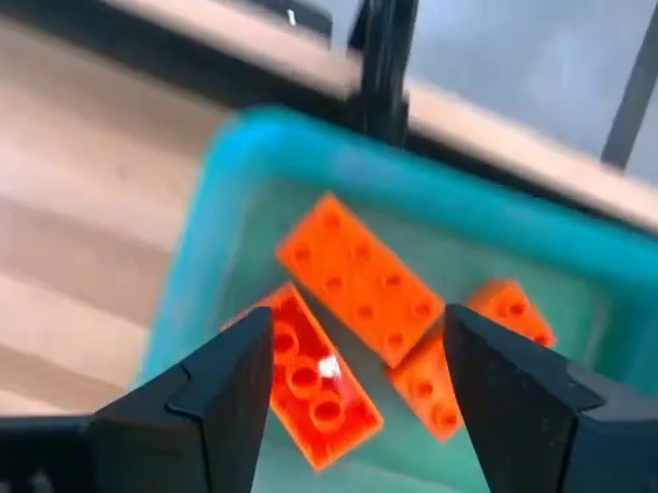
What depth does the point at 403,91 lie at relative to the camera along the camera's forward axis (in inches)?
6.38

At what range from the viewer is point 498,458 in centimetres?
8.0

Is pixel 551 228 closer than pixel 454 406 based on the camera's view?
Yes

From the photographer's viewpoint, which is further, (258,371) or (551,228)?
(551,228)

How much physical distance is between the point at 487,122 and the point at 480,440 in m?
0.153

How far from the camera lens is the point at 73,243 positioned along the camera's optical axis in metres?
0.186

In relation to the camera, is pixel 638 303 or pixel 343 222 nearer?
pixel 343 222

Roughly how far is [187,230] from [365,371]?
110 millimetres

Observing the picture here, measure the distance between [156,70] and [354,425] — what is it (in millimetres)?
162

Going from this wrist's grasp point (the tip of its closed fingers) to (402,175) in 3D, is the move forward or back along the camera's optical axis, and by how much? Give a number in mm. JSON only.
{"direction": "forward", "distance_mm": 34}

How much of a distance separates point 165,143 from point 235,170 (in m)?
0.060

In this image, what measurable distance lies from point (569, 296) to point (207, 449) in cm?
19.3

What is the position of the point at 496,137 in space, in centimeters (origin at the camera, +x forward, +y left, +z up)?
(20.1, -7.6, 4.9)

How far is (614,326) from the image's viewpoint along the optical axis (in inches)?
7.97

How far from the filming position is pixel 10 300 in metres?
0.183

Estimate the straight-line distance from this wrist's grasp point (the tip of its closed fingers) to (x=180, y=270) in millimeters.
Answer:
54

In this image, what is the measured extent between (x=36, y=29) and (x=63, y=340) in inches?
5.12

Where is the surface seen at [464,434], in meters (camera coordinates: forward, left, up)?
(0.203, -0.061, -0.086)

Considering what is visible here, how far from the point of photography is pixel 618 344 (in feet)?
0.650

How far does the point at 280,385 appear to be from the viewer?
0.168 meters

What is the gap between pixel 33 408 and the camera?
18.5 cm

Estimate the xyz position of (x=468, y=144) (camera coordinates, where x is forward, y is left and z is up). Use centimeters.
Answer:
(19.9, -6.2, 4.6)

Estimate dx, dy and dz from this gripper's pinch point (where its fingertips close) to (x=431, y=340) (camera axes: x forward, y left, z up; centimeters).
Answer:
(7.1, -3.2, -1.9)

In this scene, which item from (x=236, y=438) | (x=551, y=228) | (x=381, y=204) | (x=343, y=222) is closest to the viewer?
(x=236, y=438)

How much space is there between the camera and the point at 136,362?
19.0 centimetres

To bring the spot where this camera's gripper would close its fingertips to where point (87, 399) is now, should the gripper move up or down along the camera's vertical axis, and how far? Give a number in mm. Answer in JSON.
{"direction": "down", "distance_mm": 47}

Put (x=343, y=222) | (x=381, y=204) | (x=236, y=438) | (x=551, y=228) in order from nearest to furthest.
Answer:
(x=236, y=438) < (x=551, y=228) < (x=343, y=222) < (x=381, y=204)
